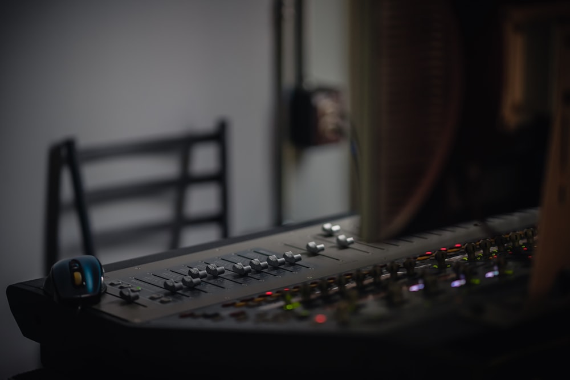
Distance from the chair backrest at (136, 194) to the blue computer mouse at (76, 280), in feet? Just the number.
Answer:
3.0
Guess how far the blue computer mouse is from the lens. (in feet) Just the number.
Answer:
4.4
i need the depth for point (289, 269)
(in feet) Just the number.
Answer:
4.7
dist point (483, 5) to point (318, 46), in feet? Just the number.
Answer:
4.5
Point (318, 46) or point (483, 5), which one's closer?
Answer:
point (483, 5)
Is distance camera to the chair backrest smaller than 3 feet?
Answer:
No.
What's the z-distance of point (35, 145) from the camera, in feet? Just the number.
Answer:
6.7
